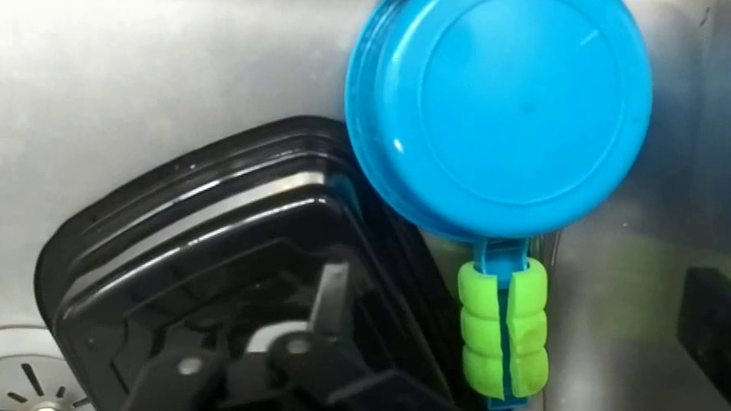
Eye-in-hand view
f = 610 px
What depth would a depth sensor at the camera report for the spot at [282, 244] in cm?
Approximately 20.6 centimeters.
Give me the direct distance from the spot at [73, 4] to the spot at [282, 244]. I need it in cm.
Approximately 11.4 centimeters.
Is the spot at [25, 356] more in the foreground than the spot at [618, 121]? Return a boolean.
False
